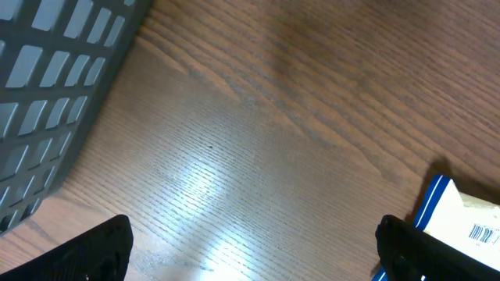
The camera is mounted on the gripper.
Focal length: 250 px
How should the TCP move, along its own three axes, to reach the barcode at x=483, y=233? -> right: 9.4 in / down: 5.0 in / forward: 4.7 in
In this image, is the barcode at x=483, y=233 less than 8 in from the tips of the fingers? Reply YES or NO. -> NO
